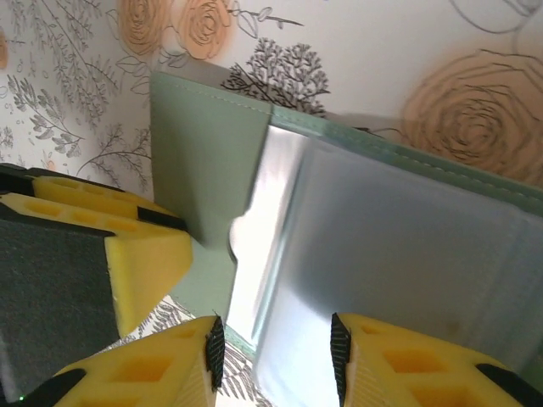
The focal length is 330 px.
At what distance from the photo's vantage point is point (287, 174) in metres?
0.115

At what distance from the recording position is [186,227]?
5.95 inches

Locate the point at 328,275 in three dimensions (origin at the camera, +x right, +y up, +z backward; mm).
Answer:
(18, -24, -110)

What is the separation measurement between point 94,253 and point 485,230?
10.7 centimetres

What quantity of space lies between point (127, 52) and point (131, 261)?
111mm

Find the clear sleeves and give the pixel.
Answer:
(399, 229)

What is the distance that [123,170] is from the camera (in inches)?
7.03

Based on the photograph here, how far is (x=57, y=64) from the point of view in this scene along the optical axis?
0.201 meters

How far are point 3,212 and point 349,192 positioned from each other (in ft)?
0.321

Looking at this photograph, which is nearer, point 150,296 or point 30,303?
point 30,303

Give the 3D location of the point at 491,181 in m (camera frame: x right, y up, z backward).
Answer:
(0.054, 0.006, -0.081)

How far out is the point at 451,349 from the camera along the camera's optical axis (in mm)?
67

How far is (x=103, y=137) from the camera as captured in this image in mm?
185

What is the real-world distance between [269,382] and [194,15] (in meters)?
0.155

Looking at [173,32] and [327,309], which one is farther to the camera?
[173,32]

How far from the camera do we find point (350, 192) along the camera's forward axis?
0.100m

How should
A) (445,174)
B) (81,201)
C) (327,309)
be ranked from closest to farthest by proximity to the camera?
(445,174) < (327,309) < (81,201)

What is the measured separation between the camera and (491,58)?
8.0 cm
